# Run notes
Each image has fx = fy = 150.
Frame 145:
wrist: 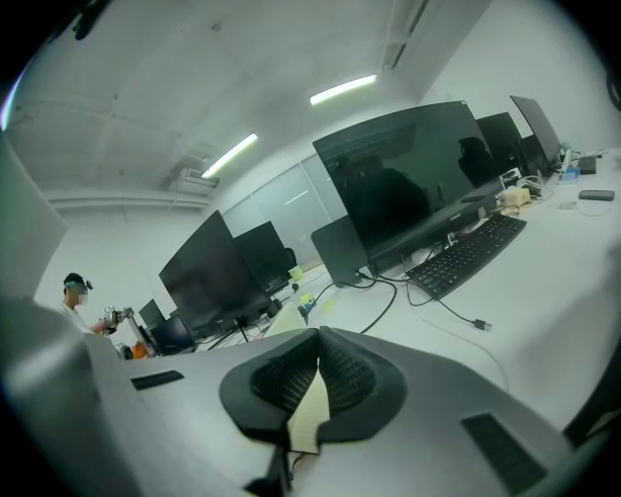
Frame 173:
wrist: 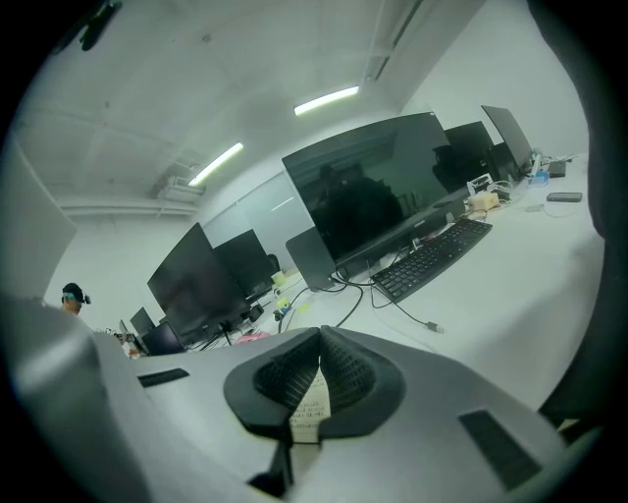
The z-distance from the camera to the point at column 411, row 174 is 40.9 centimetres.
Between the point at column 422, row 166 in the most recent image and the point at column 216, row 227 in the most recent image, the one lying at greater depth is the point at column 216, row 227 in the most recent image.
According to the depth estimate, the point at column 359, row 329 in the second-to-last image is 33.4 centimetres from the camera.
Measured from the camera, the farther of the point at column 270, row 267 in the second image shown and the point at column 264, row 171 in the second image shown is the point at column 264, row 171 in the second image shown.
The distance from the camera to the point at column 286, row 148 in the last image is 289.2 centimetres.
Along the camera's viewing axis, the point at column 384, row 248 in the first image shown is 40.4 centimetres out.
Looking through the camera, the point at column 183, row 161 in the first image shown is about 248.3 centimetres away.
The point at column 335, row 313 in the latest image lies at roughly 42.5 centimetres from the camera.
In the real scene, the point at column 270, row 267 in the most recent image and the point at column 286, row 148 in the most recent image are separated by 303.8 centimetres, point to point.
